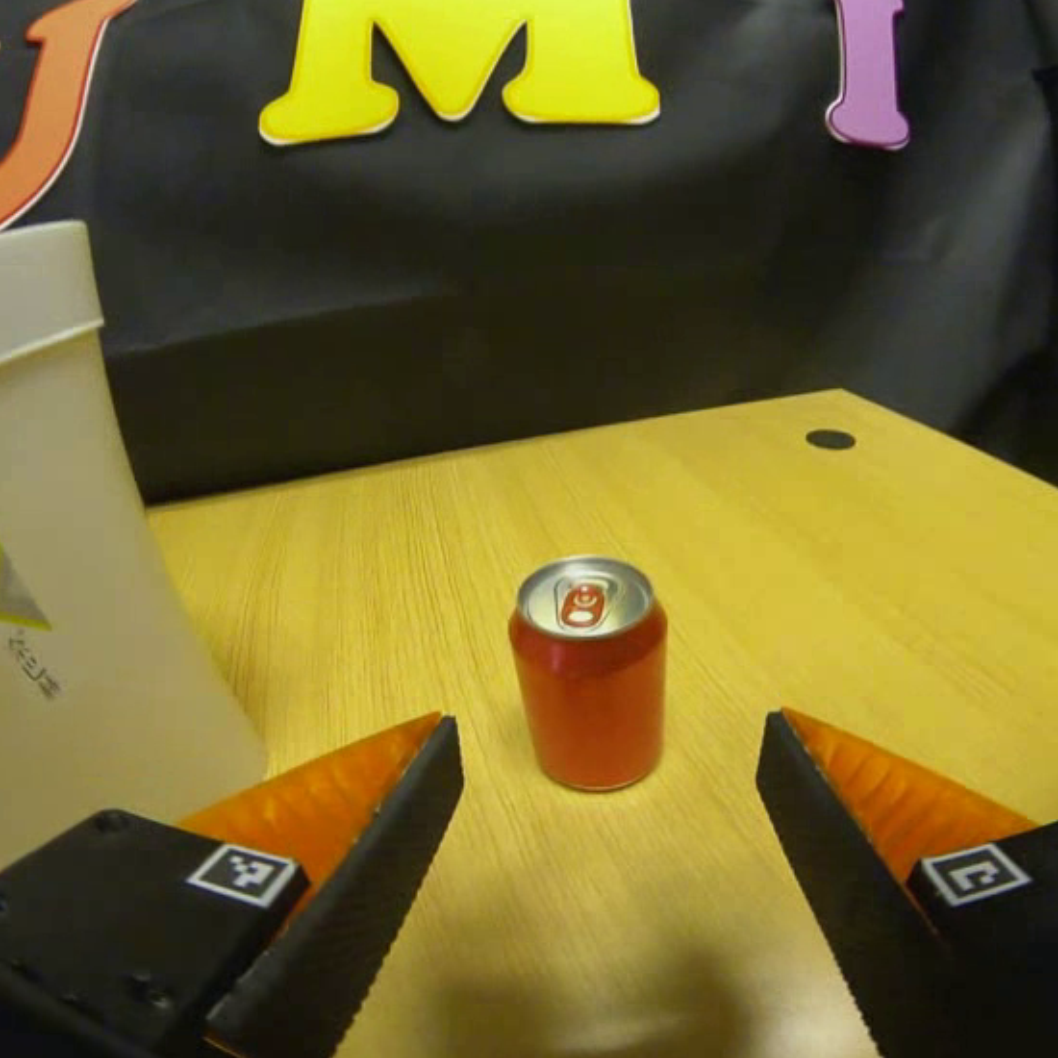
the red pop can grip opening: 52 millimetres
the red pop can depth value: 202 millimetres
